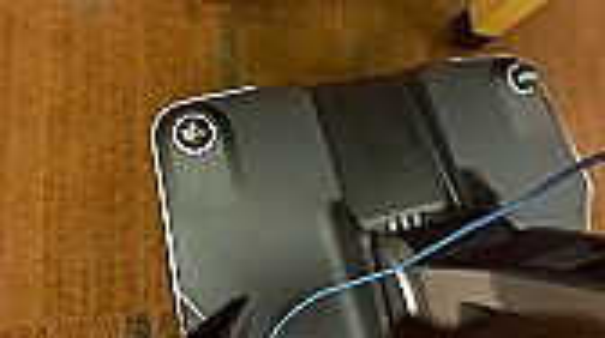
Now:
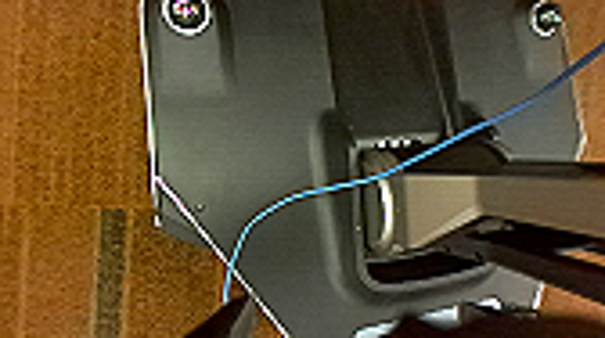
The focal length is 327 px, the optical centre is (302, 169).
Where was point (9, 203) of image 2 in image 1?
[36, 322]
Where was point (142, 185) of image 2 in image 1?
[163, 285]
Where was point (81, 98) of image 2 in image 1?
[101, 209]
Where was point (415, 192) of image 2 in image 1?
[433, 284]
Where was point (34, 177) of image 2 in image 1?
[59, 293]
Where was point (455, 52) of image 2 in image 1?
[444, 123]
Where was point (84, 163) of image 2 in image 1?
[106, 272]
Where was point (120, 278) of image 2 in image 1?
out of view
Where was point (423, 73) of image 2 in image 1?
[418, 146]
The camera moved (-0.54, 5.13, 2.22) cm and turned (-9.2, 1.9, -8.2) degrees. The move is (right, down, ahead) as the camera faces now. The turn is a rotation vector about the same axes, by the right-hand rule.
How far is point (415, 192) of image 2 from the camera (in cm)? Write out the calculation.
In image 1: (433, 284)
Lens distortion: small
With the camera's turn undone = (433, 284) rotated by (9.2, -1.9, 8.2) degrees = (402, 242)
Shift in y = 242 - 192 = 50 px
Pixels from centre = 242 - 169 = 73 px
Depth = (focal length × move down - pixels from centre × move ahead) / shift = (327 × 5.13 - 73 × 2.22) / 50 = (1677.51 - 162.06) / 50 = 1515.45 / 50 = 30.3 cm
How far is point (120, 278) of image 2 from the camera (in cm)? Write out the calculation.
In image 1: out of view, so can't triangulate
Estimated depth ≈ 63.4 cm
